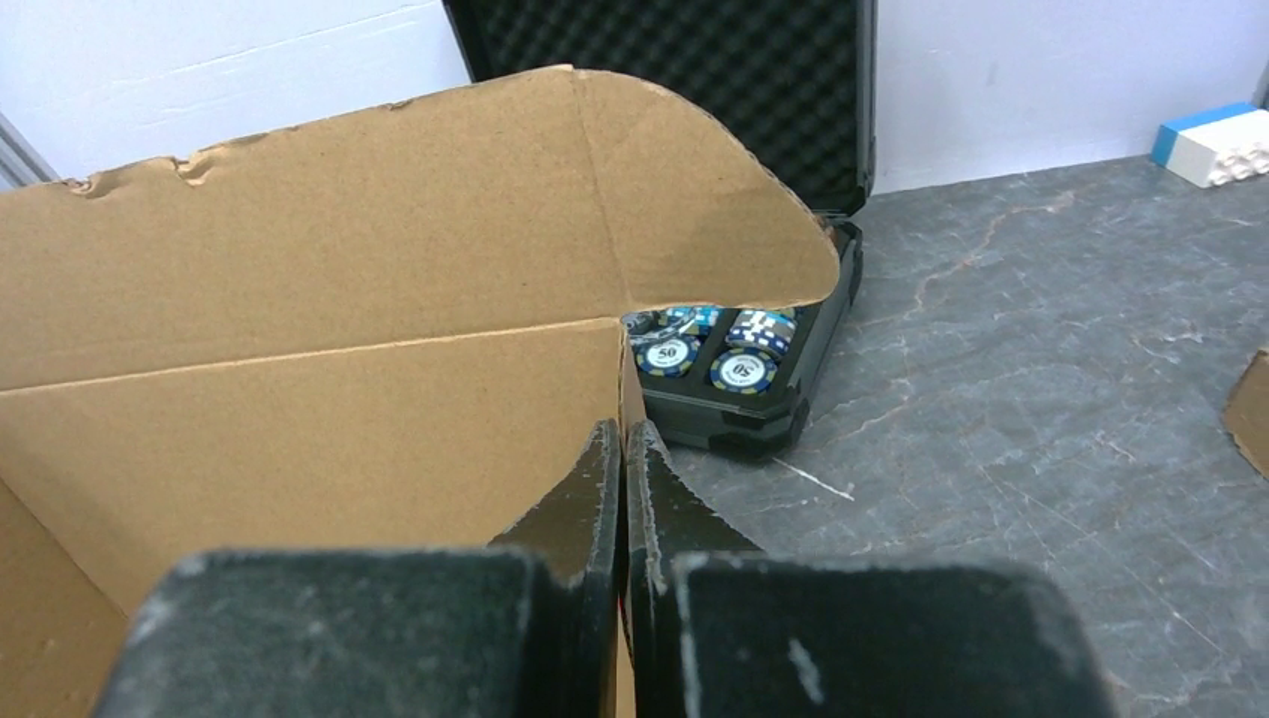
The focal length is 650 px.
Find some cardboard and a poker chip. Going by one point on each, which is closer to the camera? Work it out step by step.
Cardboard: pixel (315, 355), depth ≈ 17.9 cm
Poker chip: pixel (742, 370), depth ≈ 40.0 cm
Depths: 17.9 < 40.0
Closer: cardboard
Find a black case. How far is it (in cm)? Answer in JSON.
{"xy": [763, 59], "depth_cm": 44.7}
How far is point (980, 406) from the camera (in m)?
0.400
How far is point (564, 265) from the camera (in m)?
0.153
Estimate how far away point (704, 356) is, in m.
0.410
